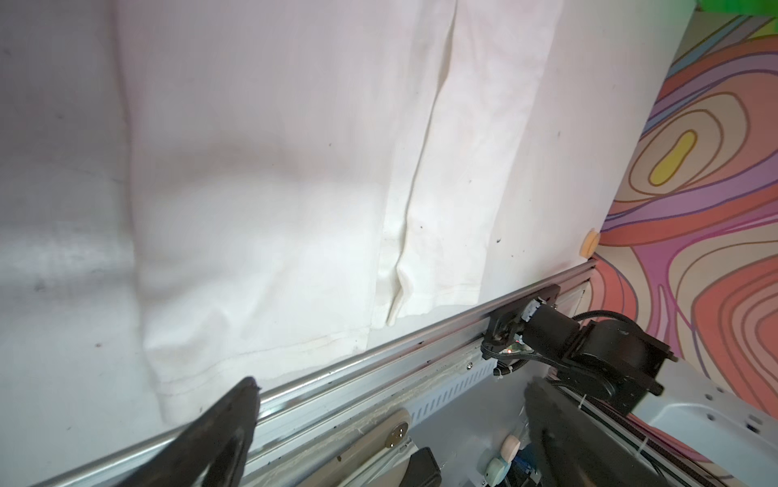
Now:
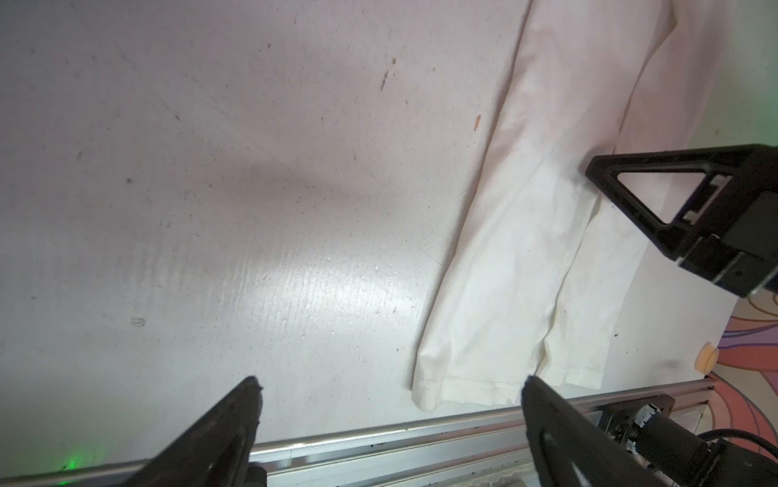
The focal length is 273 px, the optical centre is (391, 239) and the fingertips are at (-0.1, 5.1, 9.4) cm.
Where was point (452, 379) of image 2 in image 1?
[241, 357]
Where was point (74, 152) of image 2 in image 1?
out of view
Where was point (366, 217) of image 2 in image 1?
out of view
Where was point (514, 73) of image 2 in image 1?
out of view
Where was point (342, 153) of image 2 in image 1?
out of view
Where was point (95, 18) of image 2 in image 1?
out of view
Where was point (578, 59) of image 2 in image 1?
out of view
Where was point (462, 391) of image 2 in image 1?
[268, 364]
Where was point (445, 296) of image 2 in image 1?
[164, 242]
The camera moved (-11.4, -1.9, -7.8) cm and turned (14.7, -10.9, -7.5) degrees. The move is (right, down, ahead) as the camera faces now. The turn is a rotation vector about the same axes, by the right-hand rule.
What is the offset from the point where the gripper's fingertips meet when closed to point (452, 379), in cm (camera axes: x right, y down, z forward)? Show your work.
Match in image 1: (241, 357)
Lens distortion: small
Corrected for the turn = (241, 357) rotated by (-14.7, 10.9, 7.5) degrees = (268, 416)
Disparity in x = 268 − 452 = -184 px
Pixels from centre = 268 − 391 = -123 px
Depth = (focal length × move right − pixels from centre × move ahead) ÷ disparity = (273 × (-11.4) − (-123) × (-7.8)) ÷ (-184) = (-3112.2 − 959.4) ÷ (-184) = -4071.6 ÷ (-184) = 22.1 cm
Right of the camera ≈ 4.9 cm
Down from the camera ≈ 10.6 cm
Offset = (right, down, depth) − fingertips = (4.9, 10.6, 22.1) − (-0.1, 5.1, 9.4) = (5.0, 5.5, 12.7) cm
Between the fingers? no
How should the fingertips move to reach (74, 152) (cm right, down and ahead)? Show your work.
Match in image 1: out of view, so can't triangulate
Estimated depth ≈ 10.8 cm
Right of the camera ≈ -12.6 cm
Down from the camera ≈ -3.2 cm
Offset = (right, down, depth) − fingertips = (-12.6, -3.2, 10.8) − (-0.1, 5.1, 9.4) = (-12.5, -8.3, 1.4) cm
Between the fingers? no
